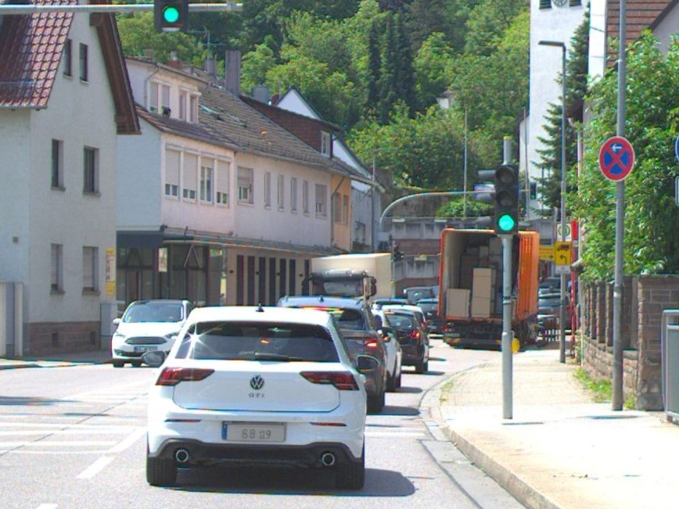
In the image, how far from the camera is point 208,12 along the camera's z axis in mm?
34888

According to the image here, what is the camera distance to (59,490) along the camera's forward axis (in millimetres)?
20423

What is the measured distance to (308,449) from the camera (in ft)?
67.3

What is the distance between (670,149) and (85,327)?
4130 cm

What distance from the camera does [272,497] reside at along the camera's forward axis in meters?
20.2

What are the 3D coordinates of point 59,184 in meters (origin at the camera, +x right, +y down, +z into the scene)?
(-7.66, -1.89, 73.68)

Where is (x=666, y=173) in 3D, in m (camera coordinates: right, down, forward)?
(4.42, -1.08, 36.19)

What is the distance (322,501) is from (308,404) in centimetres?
82

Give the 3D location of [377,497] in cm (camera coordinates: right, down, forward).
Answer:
(29, 185, 2046)

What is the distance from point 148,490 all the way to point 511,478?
3765 millimetres

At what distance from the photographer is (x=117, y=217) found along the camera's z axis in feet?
260

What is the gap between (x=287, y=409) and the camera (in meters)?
20.6

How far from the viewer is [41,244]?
7337 cm

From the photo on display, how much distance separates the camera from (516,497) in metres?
20.8

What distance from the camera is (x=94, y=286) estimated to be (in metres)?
77.0
